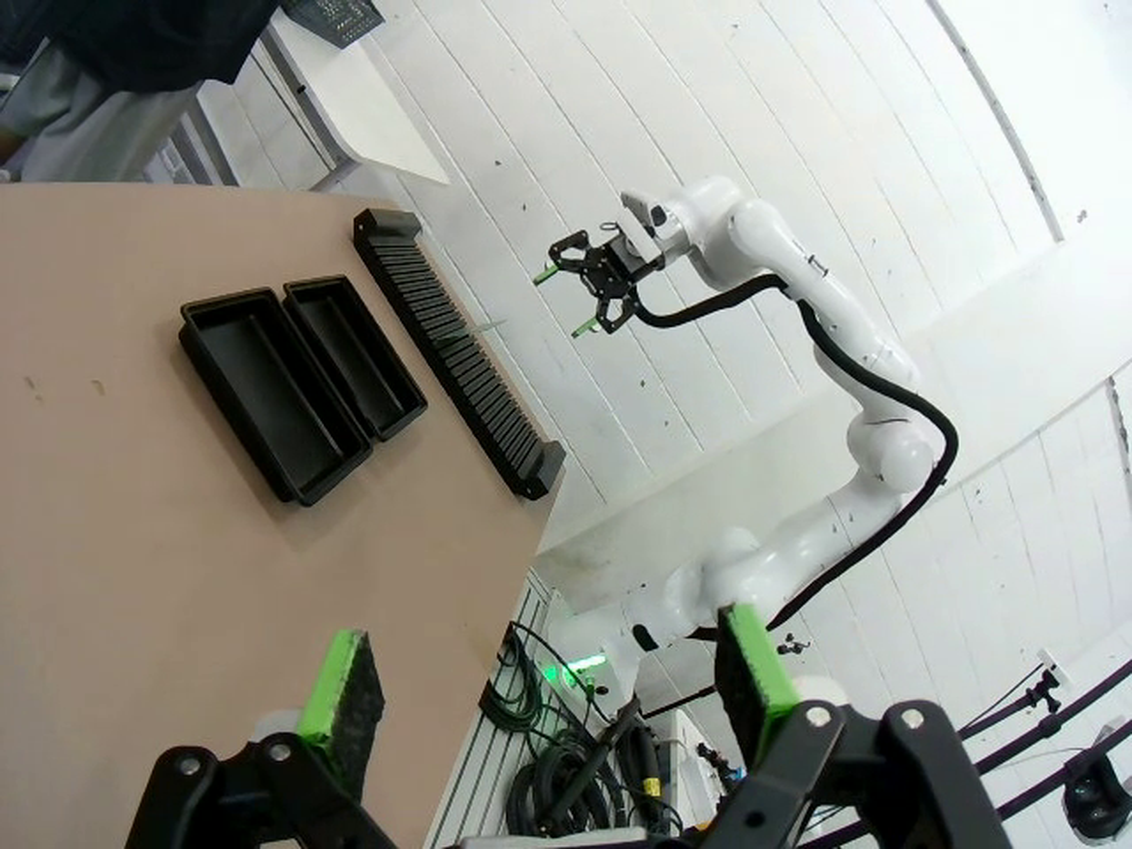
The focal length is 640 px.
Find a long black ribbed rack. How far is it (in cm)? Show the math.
Location: (527, 460)
Endpoints: (370, 209), (549, 491)
Size in pixels = sqrt((549 - 370)^2 + (491 - 209)^2) = 334 px
True size ≈ 47.6 cm
Distance from the camera = focal length * true size / size in pixels = 640 * 47.6 / 334 = 91.2 cm
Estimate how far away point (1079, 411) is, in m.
1.713
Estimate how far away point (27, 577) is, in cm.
24.8
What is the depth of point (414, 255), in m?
0.946
